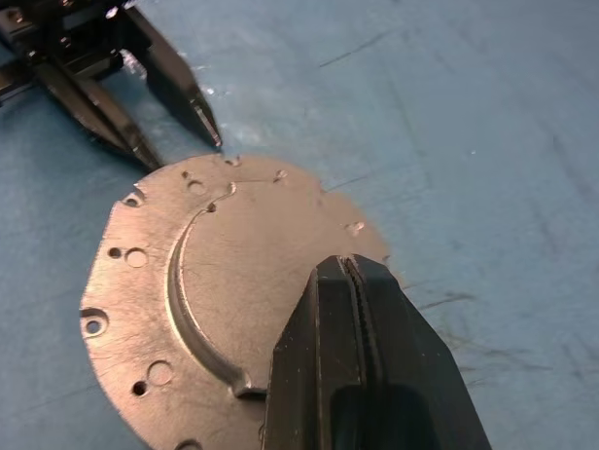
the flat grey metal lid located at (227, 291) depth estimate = 10 centimeters
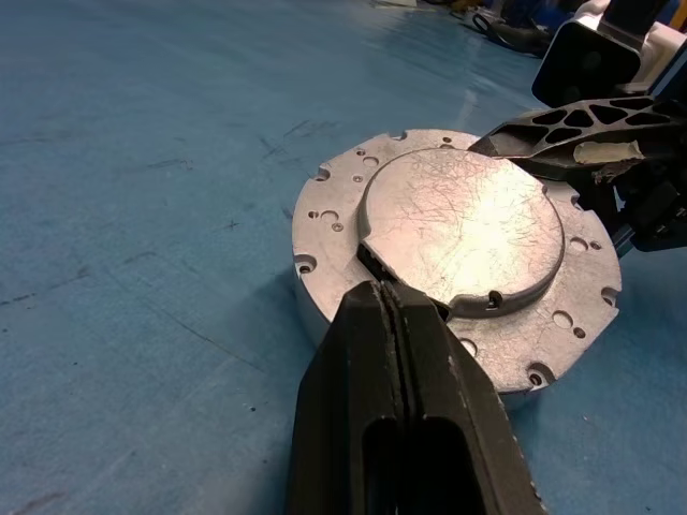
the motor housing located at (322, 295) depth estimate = 11 centimeters
